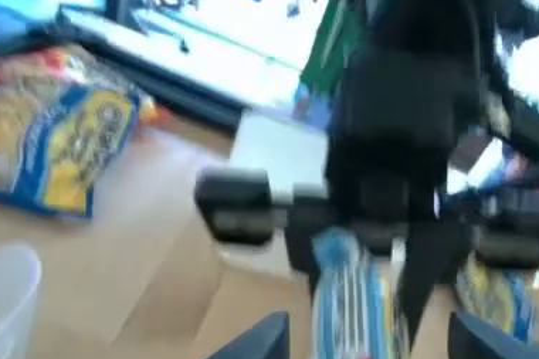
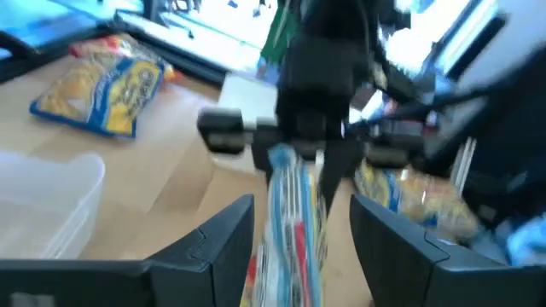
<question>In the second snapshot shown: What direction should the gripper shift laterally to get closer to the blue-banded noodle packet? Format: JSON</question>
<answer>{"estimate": "left"}</answer>
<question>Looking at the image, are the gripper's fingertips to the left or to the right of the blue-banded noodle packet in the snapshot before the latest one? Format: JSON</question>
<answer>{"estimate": "right"}</answer>
